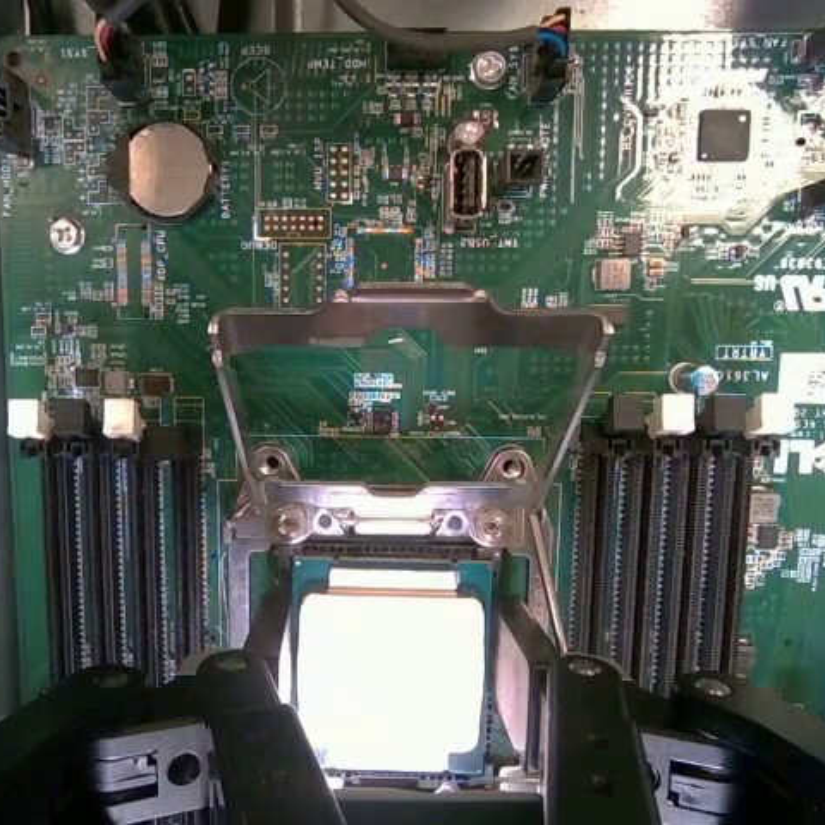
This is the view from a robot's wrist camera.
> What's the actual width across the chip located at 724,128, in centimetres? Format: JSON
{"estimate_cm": 1.1}
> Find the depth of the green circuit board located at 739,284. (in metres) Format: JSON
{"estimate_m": 0.149}
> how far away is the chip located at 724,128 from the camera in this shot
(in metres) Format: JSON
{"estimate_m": 0.145}
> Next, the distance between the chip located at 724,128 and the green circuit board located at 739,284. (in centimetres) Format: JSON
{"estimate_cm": 3.4}
